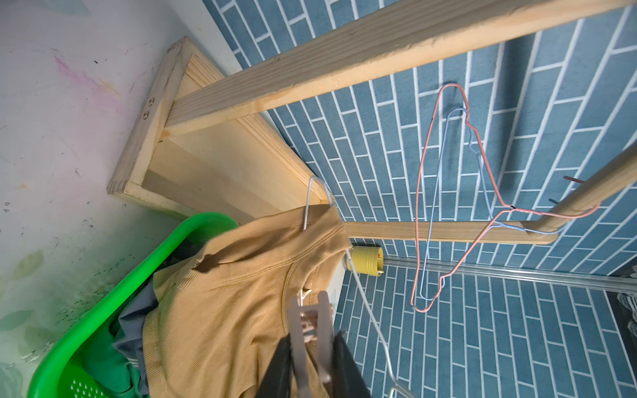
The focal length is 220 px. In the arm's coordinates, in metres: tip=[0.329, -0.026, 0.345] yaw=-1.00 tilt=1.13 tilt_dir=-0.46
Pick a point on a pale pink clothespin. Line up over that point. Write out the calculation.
Pale pink clothespin: pixel (310, 327)
Spot straight below the gripper: (58, 263)
Error right in the image ≈ -0.008 m (measured parallel to the ground, though from here the point appears right of the landing spot)
Error up in the image ≈ 0.008 m (measured parallel to the ground, though from here the point appears below the landing spot)
Image right, in the arm's axes = (cos(yaw), sin(yaw)) = (cos(-1.00), sin(-1.00)) = (0.540, -0.841)
Image up, in the arm's axes = (-sin(yaw), cos(yaw)) = (0.841, 0.540)
Move = error right × image right + error up × image up = -0.008 × (0.540, -0.841) + 0.008 × (0.841, 0.540) = (0.002, 0.011) m
Target = tip + move = (0.329, -0.026) + (0.002, 0.011) = (0.331, -0.015) m
Distance to move = √(0.002² + 0.011²) = 0.011 m
Lined up to begin with (within 0.02 m)? 0.011 < 0.02, so yes
